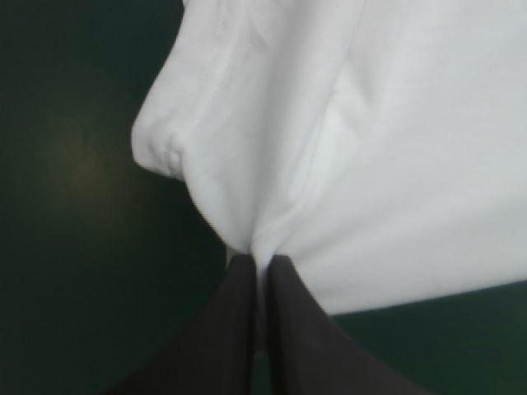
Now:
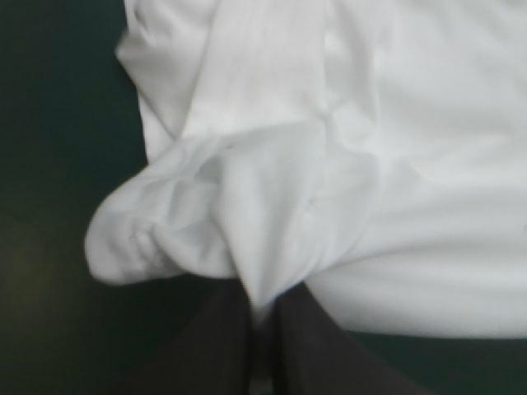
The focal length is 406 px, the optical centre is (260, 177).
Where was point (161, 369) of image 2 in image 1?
on the gripper
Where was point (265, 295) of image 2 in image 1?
moved
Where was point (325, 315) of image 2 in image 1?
on the gripper
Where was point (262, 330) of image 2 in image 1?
on the gripper
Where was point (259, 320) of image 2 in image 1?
on the gripper
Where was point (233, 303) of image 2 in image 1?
on the gripper
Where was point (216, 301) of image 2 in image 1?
on the gripper
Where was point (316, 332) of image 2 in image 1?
on the gripper
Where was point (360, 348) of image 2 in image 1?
on the gripper
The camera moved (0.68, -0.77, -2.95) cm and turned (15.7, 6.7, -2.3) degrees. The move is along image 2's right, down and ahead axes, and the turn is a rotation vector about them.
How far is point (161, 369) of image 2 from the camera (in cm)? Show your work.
In image 1: it moves with the camera, so can't triangulate
Depth by eye: about 6.5 cm
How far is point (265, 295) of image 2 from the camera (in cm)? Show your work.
In image 1: it moved, so can't triangulate
Depth by eye: about 9.6 cm
